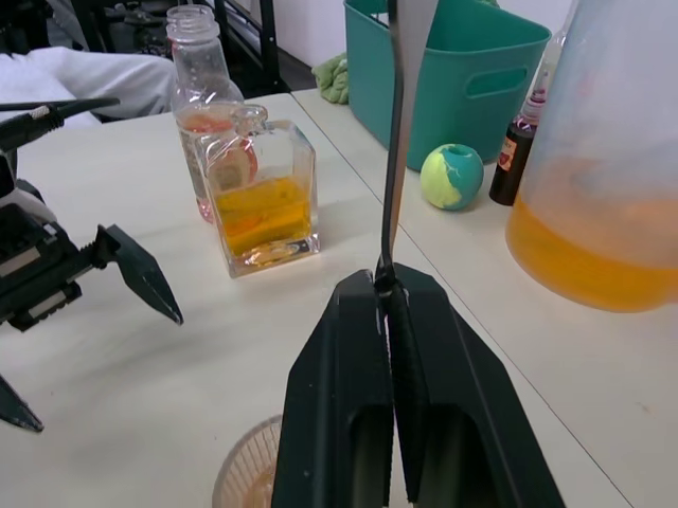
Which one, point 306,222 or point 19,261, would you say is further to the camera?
point 306,222

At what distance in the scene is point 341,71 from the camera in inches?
26.00

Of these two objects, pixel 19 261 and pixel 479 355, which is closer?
pixel 479 355

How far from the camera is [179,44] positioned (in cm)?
33.7

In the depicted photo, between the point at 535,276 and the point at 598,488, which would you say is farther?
the point at 535,276

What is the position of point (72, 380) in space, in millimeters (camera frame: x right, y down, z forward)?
(-194, 96, 299)

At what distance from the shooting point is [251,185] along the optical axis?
0.34 meters

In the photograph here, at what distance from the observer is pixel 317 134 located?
58.8cm

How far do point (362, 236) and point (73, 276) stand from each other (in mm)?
264

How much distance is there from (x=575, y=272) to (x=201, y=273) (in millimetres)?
336

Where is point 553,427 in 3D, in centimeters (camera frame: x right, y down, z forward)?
(14.8, 12.2, 28.0)

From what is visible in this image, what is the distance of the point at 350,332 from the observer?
68 millimetres

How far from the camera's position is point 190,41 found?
336 millimetres

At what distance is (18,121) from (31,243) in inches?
2.34

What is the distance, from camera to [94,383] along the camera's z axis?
298 millimetres

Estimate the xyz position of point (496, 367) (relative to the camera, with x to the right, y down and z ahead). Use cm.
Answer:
(2.6, 1.9, 6.7)

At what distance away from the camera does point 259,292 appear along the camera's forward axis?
37.0 centimetres

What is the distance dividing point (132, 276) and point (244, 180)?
14.0cm

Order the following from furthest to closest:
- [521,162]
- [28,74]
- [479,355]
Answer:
[28,74]
[521,162]
[479,355]

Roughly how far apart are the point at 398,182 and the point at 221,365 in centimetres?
26.4

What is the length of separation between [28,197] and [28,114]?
0.05 m

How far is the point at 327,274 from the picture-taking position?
388 millimetres

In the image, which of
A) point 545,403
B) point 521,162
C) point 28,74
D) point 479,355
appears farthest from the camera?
point 28,74
